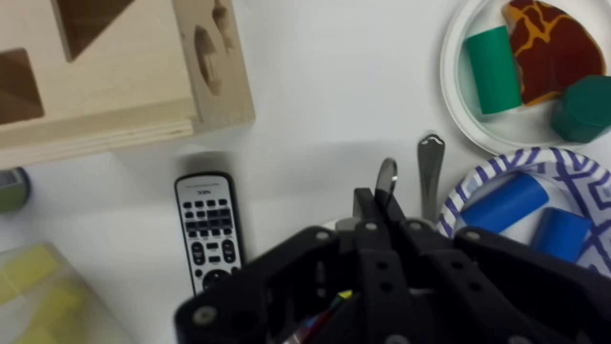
### Along the viewing direction, how far away is the metal spoon at (431, 145)? Reply in plain English.
Along the camera's viewing axis, the metal spoon at (431, 145) is 29.8 cm out.

### Give me the range from the camera to the green cylinder at (489, 48). Reply in plain English.
In camera coordinates, the green cylinder at (489, 48) has a depth of 25.8 cm.

### What size is the green cylinder at (489, 48) along its longest edge? Reply in plain English.
The true length of the green cylinder at (489, 48), not its pixel size, is 6.0 cm.

